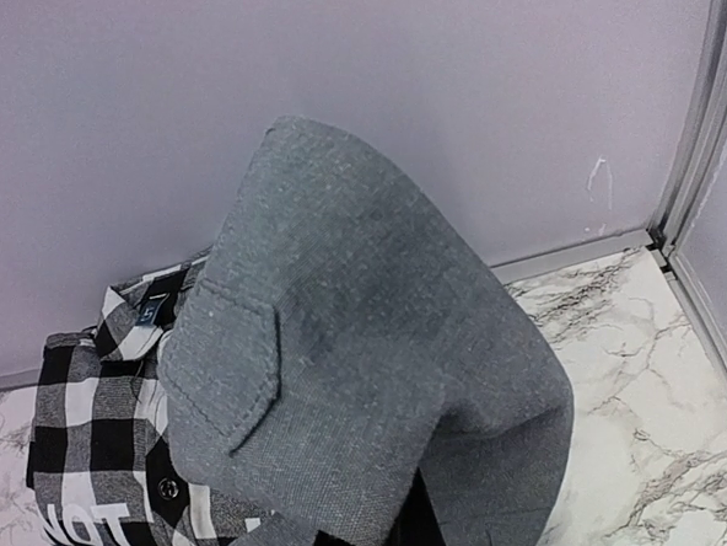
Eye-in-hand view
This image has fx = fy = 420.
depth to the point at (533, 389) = 10.2 centimetres
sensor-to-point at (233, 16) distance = 19.5 centimetres
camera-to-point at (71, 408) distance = 24.6 centimetres
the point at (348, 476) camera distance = 6.4 centimetres
